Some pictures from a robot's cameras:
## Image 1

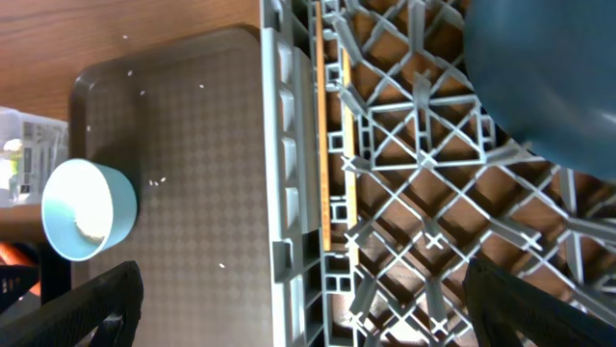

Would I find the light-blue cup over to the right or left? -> left
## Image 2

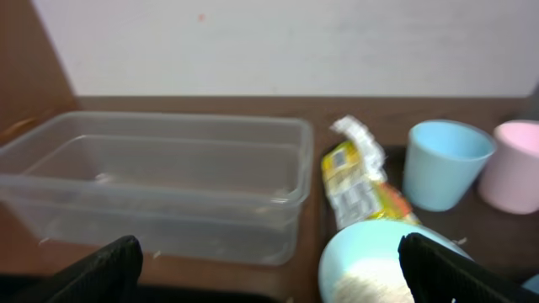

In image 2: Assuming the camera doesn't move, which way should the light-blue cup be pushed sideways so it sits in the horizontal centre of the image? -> left
